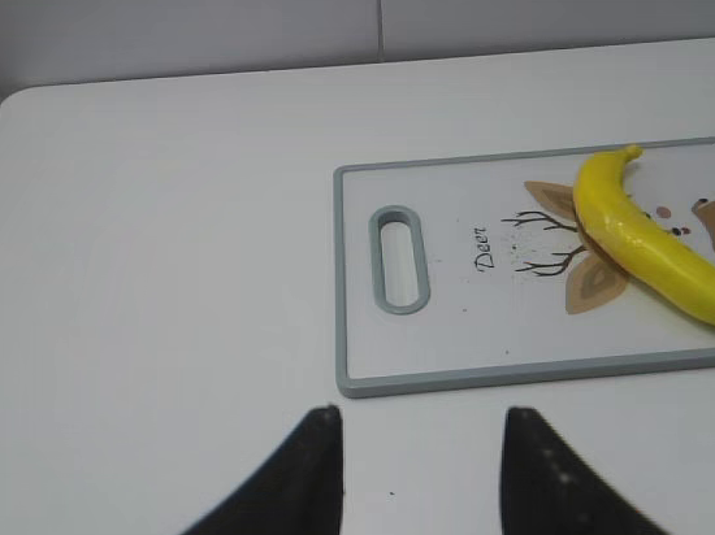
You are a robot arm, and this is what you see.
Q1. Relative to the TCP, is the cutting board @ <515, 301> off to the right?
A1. Yep.

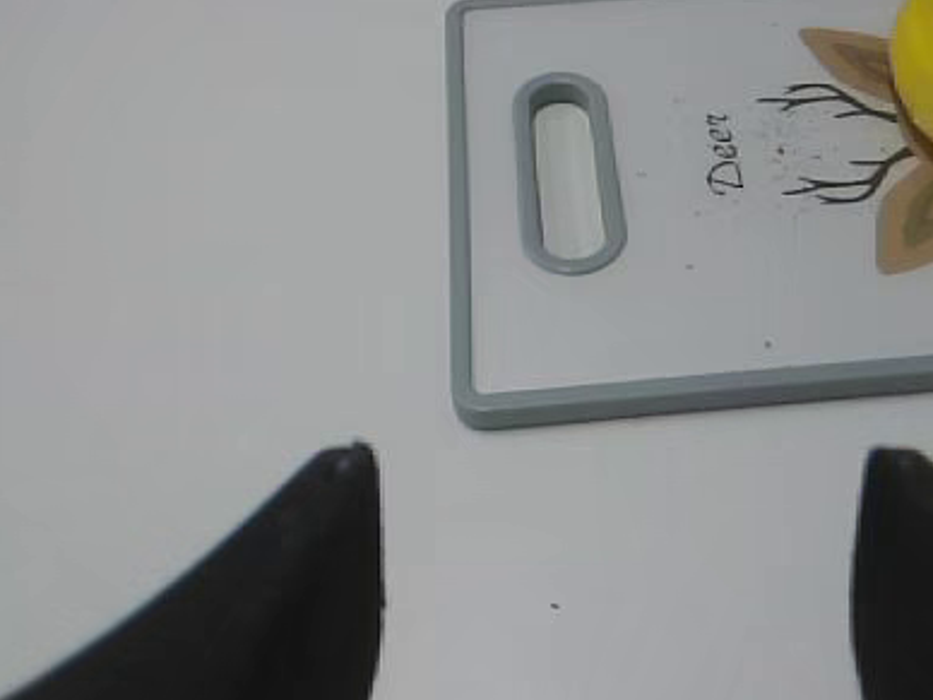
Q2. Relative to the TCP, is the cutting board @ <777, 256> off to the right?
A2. Yep.

